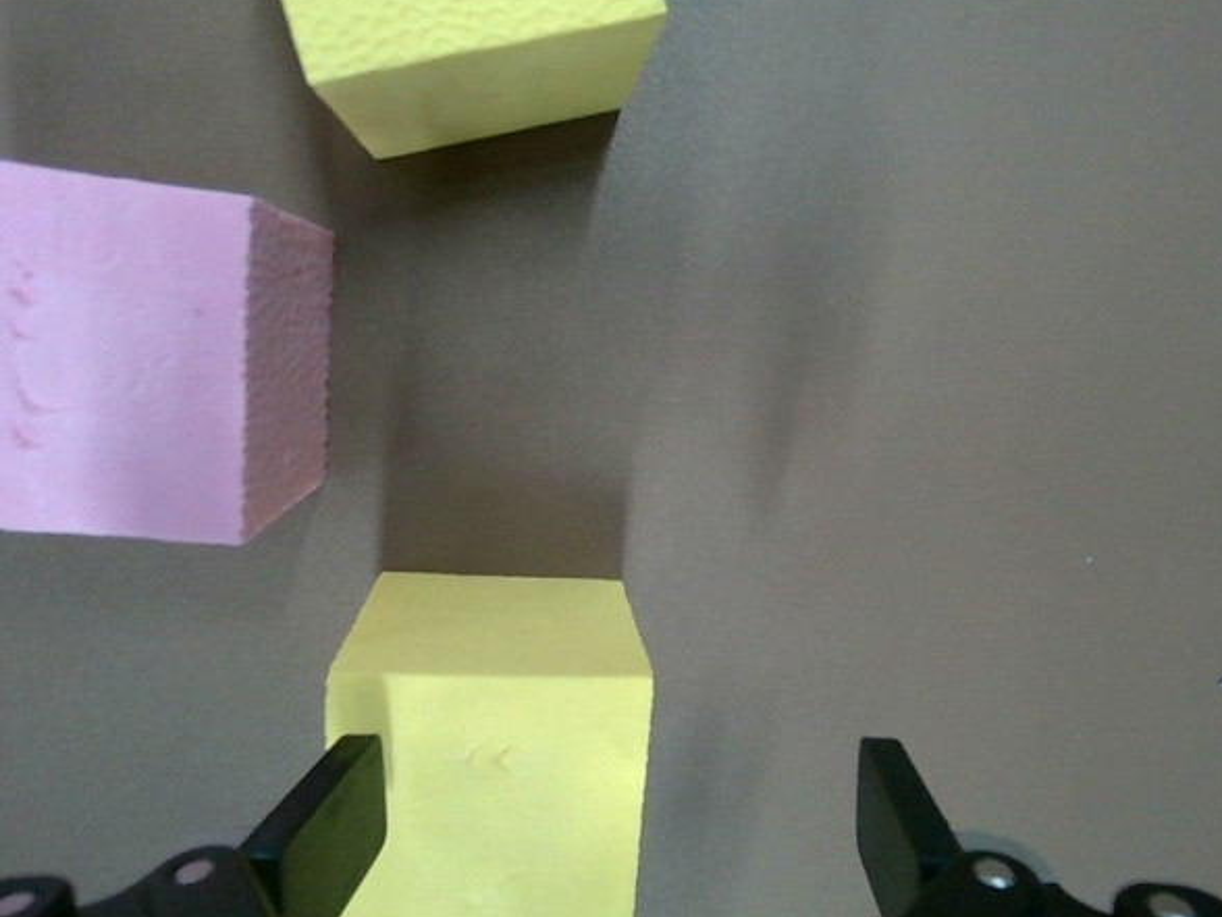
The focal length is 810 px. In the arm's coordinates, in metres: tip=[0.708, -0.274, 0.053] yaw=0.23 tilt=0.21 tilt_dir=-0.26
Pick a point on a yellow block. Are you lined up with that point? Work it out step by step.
Yellow block: at (489, 772)
Where the gripper would land: (621, 783)
Gap right in the image ≈ -0.026 m
Gap up in the image ≈ 0.006 m
Image right, in the arm's axes = (cos(yaw), sin(yaw)) = (cos(0.23), sin(0.23)) = (0.974, 0.228)
Image up, in the arm's axes = (-sin(yaw), cos(yaw)) = (-0.228, 0.974)
Move = gap right * image right + gap up * image up = -0.026 * (0.974, 0.228) + 0.006 * (-0.228, 0.974) = (-0.027, 0.000) m
Target = tip + move = (0.708, -0.274) + (-0.027, 0.000) = (0.681, -0.274) m
Distance to move = sqrt((-0.027)^2 + 0.000^2) = 0.027 m
Lined up (within 0.02 m)? 0.027 >= 0.02, so no
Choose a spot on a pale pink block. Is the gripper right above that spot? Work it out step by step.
Pale pink block: at (156, 356)
Where the gripper would land: (621, 783)
Gap right in the image ≈ -0.075 m
Gap up in the image ≈ 0.088 m
Image right, in the arm's axes = (cos(yaw), sin(yaw)) = (cos(0.23), sin(0.23)) = (0.974, 0.228)
Image up, in the arm's axes = (-sin(yaw), cos(yaw)) = (-0.228, 0.974)
Move = gap right * image right + gap up * image up = -0.075 * (0.974, 0.228) + 0.088 * (-0.228, 0.974) = (-0.093, 0.069) m
Target = tip + move = (0.708, -0.274) + (-0.093, 0.069) = (0.615, -0.205) m
Distance to move = sqrt((-0.093)^2 + 0.069^2) = 0.116 m
Lined up (within 0.02 m)? 0.116 >= 0.02, so no
